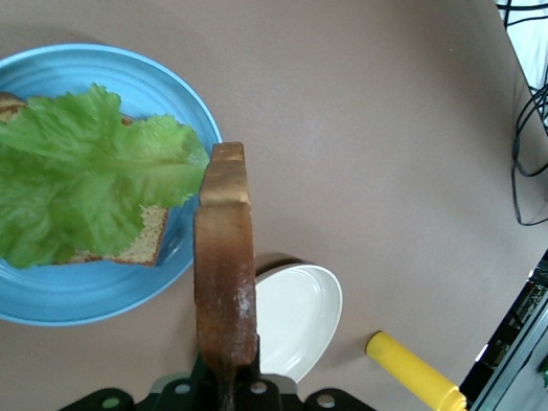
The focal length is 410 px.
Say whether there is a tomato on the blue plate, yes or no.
no

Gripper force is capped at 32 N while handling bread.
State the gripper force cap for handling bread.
32 N

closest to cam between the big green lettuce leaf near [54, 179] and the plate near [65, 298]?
the big green lettuce leaf

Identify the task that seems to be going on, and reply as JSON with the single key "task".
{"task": "making a sandwich"}

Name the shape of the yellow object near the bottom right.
a cylinder

